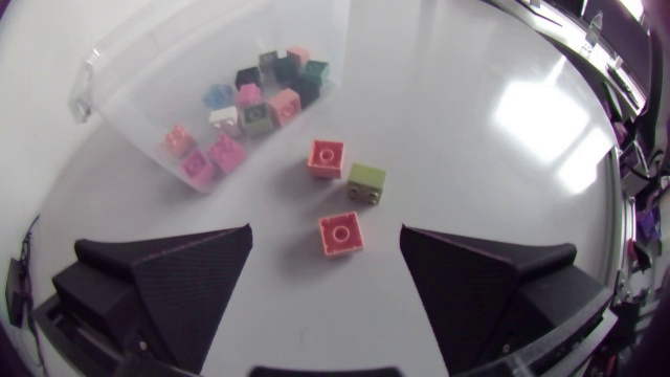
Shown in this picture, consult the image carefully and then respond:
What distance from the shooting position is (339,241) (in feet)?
0.607

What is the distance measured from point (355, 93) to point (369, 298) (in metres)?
0.243

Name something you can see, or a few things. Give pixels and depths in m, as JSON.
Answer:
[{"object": "lime-green studded brick", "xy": [365, 183], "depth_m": 0.197}, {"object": "red-orange studded brick", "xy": [326, 157], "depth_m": 0.234}]

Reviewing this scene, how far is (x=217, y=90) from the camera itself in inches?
6.59

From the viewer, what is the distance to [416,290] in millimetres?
176

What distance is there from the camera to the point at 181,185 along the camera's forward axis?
0.811ft

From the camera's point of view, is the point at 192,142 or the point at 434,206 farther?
the point at 434,206

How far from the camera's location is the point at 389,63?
33.4 cm

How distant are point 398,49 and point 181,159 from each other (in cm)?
36.5

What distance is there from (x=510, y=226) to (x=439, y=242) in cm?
19.6

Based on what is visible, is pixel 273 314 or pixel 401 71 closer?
pixel 273 314

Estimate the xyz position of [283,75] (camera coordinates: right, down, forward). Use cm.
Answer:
(-4.1, -9.2, 21.5)

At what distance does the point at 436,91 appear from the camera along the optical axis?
0.974 ft

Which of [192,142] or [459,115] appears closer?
[192,142]

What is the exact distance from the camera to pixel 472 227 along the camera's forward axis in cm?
19.8

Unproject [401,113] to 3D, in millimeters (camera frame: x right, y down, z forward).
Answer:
(94, -71, 277)

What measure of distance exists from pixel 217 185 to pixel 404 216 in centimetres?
19.8

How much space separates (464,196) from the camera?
8.51 inches
